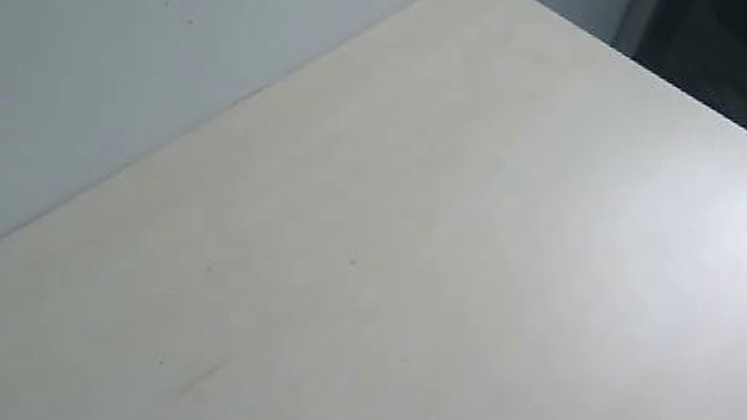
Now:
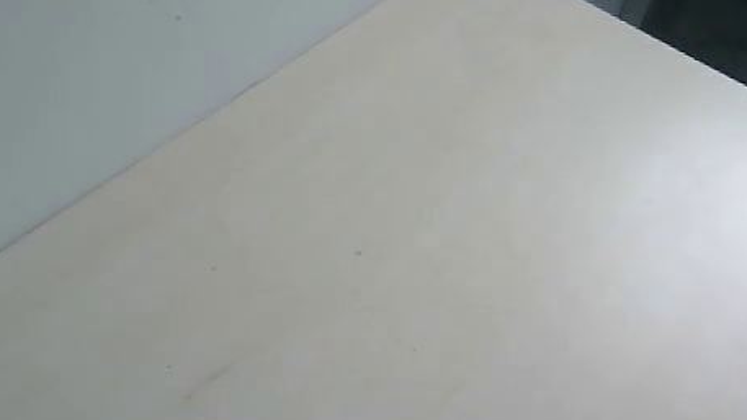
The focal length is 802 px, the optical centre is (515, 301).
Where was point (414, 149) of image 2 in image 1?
[413, 165]
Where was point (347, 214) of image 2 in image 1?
[345, 225]
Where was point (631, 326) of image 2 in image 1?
[615, 348]
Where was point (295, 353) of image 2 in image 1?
[288, 358]
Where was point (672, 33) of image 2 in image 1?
[662, 65]
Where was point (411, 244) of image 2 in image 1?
[405, 257]
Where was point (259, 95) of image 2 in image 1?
[263, 103]
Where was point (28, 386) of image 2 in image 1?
[24, 376]
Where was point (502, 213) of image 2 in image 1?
[496, 232]
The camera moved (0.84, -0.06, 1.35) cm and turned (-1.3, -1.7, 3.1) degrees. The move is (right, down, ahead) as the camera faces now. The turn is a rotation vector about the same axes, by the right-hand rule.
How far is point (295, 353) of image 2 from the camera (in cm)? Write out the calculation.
In image 1: (288, 358)
Lens distortion: small
Without the rotation = (288, 358) rotated by (1.3, 1.7, -3.1) degrees = (317, 351)
Disparity in x = 317 - 295 = 22 px
Pixels from centre = 317 - 515 = -198 px
Depth = (focal length * move right - pixels from centre * move ahead) / disparity = (802 * 0.84 - (-198) * 1.35) / 22 = (673.68 - (-267.3)) / 22 = 940.98 / 22 = 42.8 cm
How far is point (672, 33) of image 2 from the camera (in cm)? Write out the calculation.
In image 1: (662, 65)
Lens distortion: small
Without the rotation = (662, 65) rotated by (1.3, 1.7, -3.1) degrees = (674, 35)
Disparity in x = 674 - 672 = 2 px, too small to triangulate
Depth by eye ~ 185.9 cm
